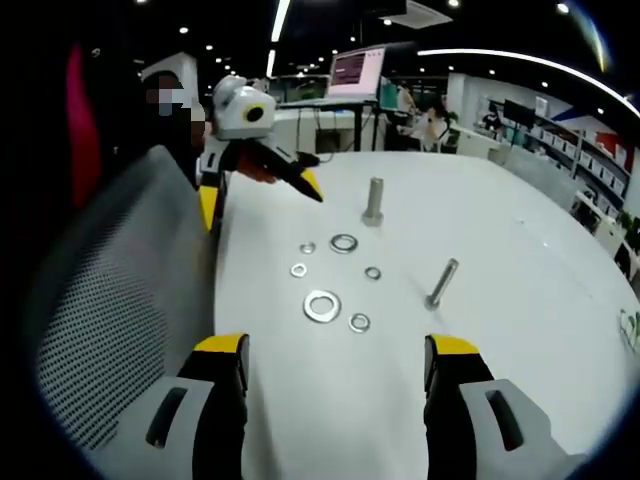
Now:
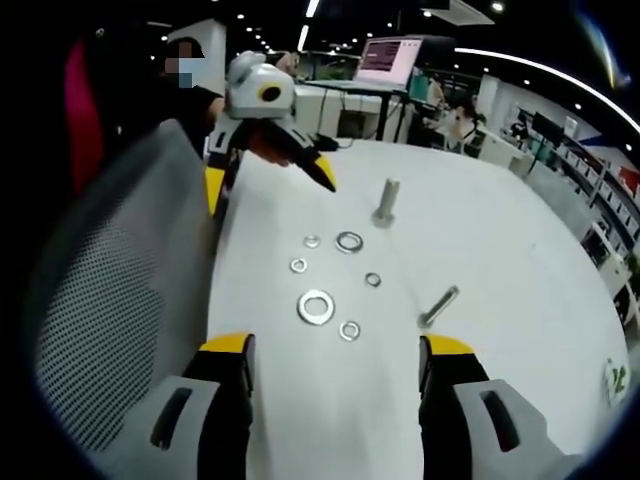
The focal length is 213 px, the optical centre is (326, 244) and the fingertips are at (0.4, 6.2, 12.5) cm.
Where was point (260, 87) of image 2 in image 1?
[244, 108]
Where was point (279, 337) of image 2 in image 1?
[285, 338]
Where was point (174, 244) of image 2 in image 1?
[174, 263]
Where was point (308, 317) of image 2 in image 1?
[314, 316]
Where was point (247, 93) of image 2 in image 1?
[232, 115]
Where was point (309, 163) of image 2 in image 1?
[295, 177]
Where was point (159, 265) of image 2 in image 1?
[160, 284]
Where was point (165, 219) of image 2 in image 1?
[163, 240]
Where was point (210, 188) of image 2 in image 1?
[205, 205]
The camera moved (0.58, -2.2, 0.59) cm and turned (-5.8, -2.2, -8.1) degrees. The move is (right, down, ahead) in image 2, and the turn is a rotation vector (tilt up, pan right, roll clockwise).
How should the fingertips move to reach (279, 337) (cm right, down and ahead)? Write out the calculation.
Same point in image 1: (285, 338)
Lens distortion: small
With the camera's turn undone = (285, 338) rotated by (5.8, 2.2, 8.1) degrees = (284, 307)
Parallax in y = 307 − 337 = -30 px
Pixels from centre = 307 − 244 = 63 px
Depth = (focal length × move down − pixels from centre × move ahead) ÷ parallax = (213 × (-2.2) − 63 × 0.59) ÷ (-30) = (-468.6 − 37.17) ÷ (-30) = -505.77 ÷ (-30) = 16.9 cm
Right of the camera ≈ -4.1 cm
Down from the camera ≈ 8.0 cm
Offset = (right, down, depth) − fingertips = (-4.1, 8.0, 16.9) − (0.4, 6.2, 12.5) = (-4.5, 1.8, 4.4) cm
Between the fingers? no
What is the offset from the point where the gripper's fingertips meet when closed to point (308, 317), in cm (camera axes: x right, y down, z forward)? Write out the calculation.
Same point in image 1: (314, 316)
Lens distortion: small
With the camera's turn undone = (314, 316) rotated by (5.8, 2.2, 8.1) degrees = (314, 291)
Parallax in y = 291 − 317 = -26 px
Pixels from centre = 291 − 244 = 47 px
Depth = (focal length × move down − pixels from centre × move ahead) ÷ parallax = (213 × (-2.2) − 47 × 0.59) ÷ (-26) = (-468.6 − 27.73) ÷ (-26) = -496.33 ÷ (-26) = 19.1 cm
Right of the camera ≈ -1.8 cm
Down from the camera ≈ 6.8 cm
Offset = (right, down, depth) − fingertips = (-1.8, 6.8, 19.1) − (0.4, 6.2, 12.5) = (-2.2, 0.6, 6.6) cm
Between the fingers? no
